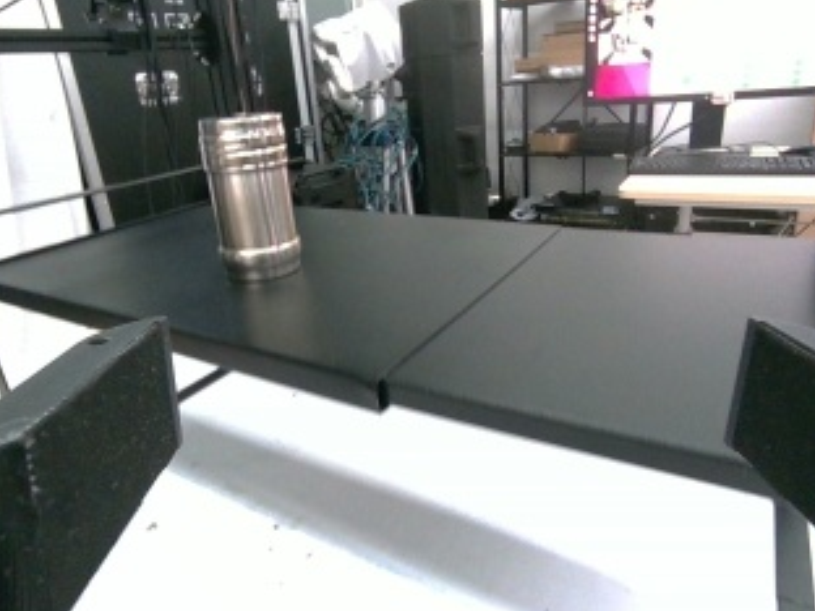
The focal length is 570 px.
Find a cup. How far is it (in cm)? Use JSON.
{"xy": [252, 194], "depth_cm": 27.0}
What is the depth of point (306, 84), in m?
2.57
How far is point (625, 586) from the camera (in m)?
0.28
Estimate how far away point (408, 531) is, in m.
0.32
